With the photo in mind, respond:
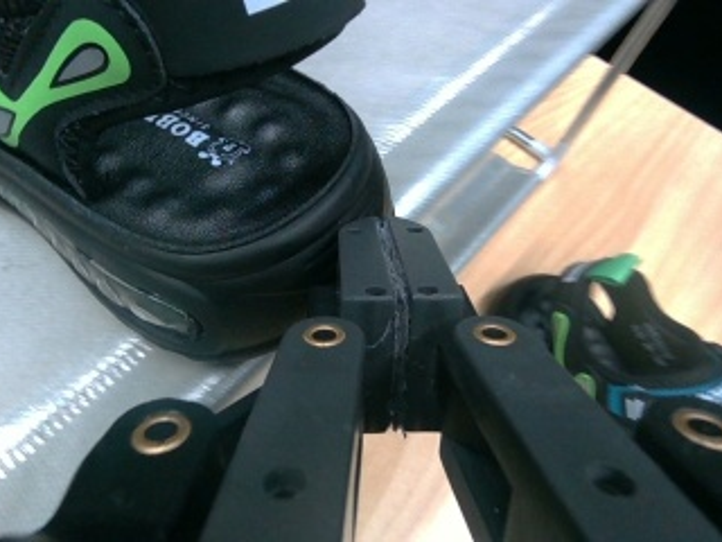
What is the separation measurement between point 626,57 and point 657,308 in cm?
16.5

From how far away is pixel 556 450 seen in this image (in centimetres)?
5.5

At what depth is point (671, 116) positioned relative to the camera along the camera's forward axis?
45.5 cm

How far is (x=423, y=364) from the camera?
86 mm

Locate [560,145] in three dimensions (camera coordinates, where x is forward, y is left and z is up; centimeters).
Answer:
(39.2, -15.8, 9.9)

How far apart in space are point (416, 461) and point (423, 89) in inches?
8.31

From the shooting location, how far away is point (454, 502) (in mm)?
278

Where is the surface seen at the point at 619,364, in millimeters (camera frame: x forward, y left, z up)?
(254, -132, -48)

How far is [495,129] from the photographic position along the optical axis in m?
0.155

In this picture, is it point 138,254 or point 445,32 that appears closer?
point 138,254

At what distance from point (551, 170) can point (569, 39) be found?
0.234 metres

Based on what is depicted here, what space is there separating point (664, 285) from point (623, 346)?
140mm

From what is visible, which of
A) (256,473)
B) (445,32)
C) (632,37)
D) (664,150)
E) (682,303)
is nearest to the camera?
(256,473)

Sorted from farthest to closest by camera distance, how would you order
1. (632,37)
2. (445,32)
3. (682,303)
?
(682,303) > (632,37) > (445,32)

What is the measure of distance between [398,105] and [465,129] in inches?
0.94

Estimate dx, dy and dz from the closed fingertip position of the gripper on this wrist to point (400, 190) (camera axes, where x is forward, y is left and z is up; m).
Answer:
(0.033, -0.010, 0.018)

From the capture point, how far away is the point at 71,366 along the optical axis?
11.2 cm

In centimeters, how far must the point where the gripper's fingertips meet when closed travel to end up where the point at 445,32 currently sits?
11.3

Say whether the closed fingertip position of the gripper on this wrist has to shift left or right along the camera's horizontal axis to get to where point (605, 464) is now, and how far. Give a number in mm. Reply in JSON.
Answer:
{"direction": "right", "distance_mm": 25}

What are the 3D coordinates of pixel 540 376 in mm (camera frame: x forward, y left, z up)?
(68, -25, -14)

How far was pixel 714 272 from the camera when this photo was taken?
0.376m

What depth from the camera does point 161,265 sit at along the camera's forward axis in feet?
0.333

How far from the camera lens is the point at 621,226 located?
387 mm

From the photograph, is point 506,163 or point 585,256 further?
point 506,163

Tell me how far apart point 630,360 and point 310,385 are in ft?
0.786

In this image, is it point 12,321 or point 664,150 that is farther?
point 664,150

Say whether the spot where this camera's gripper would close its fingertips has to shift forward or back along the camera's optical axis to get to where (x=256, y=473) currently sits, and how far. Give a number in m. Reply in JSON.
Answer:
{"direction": "back", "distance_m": 0.056}
